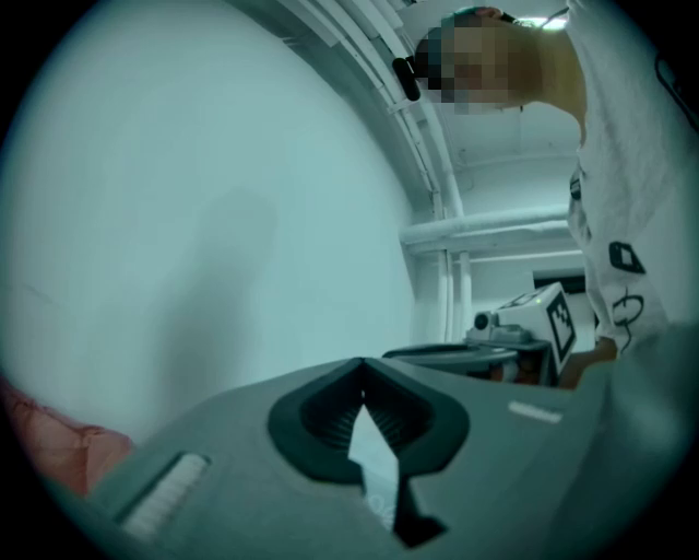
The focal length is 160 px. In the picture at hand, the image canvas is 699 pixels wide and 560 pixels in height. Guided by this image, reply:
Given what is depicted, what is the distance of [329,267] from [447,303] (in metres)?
1.093

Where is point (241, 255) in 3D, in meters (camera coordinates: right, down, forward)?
(-0.339, -0.068, 0.433)

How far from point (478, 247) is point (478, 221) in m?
0.287

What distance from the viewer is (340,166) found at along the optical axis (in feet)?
2.687

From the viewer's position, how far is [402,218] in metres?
1.522

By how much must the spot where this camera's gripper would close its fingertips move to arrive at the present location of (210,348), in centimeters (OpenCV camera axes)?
(-39.9, 13.6, 22.7)

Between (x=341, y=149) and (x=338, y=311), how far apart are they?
0.931 m

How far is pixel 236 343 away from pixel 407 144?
2.298 metres

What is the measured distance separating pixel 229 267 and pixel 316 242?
352 mm

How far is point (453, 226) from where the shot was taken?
1.130 m

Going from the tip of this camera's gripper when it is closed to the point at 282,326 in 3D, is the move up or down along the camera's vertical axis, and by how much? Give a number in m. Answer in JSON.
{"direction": "down", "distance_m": 0.113}

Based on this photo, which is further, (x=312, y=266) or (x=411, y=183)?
(x=411, y=183)

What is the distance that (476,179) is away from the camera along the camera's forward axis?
142.8cm

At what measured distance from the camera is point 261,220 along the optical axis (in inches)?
19.06

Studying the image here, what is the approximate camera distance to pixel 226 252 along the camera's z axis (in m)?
0.397

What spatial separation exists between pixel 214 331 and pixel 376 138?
1785mm

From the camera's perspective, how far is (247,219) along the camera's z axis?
44.6 centimetres

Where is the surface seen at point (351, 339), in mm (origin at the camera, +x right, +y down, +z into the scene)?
(-21, 314, 806)

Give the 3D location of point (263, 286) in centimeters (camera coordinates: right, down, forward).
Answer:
(-29.3, 2.5, 48.5)

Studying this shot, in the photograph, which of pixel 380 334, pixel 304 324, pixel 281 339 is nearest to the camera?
pixel 281 339

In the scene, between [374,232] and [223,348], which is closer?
[223,348]

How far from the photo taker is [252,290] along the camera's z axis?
17.90 inches

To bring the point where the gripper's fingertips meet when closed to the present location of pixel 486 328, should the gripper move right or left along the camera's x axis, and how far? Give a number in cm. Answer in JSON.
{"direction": "right", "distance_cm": 14.6}

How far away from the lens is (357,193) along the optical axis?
0.940 m

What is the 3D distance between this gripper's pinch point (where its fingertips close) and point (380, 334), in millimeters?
1002

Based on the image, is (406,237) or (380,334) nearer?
(380,334)

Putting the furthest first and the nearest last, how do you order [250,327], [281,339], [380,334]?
[380,334], [281,339], [250,327]
